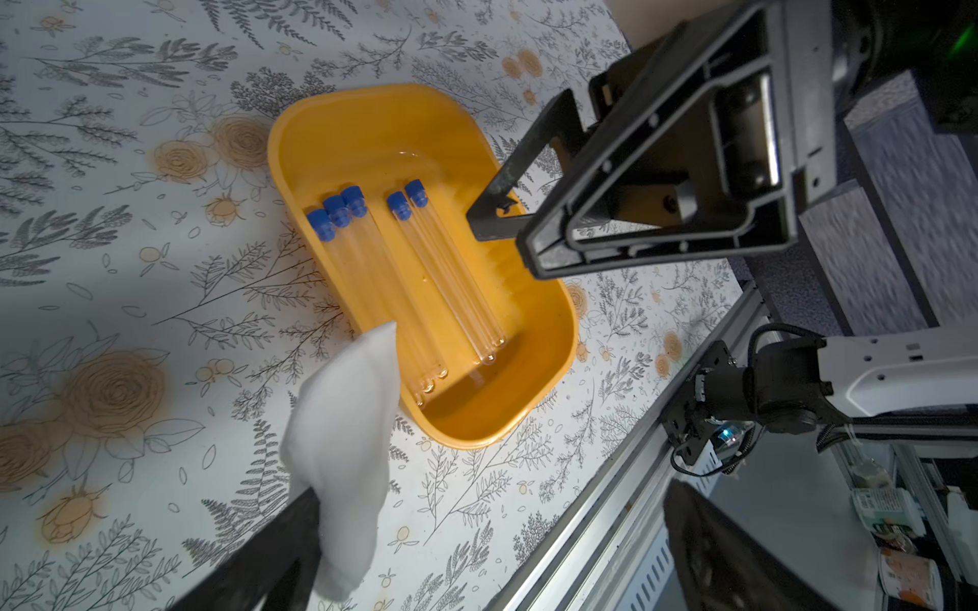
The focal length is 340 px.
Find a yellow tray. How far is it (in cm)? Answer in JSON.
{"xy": [371, 133], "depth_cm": 27.3}
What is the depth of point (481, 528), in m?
0.28
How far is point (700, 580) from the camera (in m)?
0.08
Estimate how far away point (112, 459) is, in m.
0.18
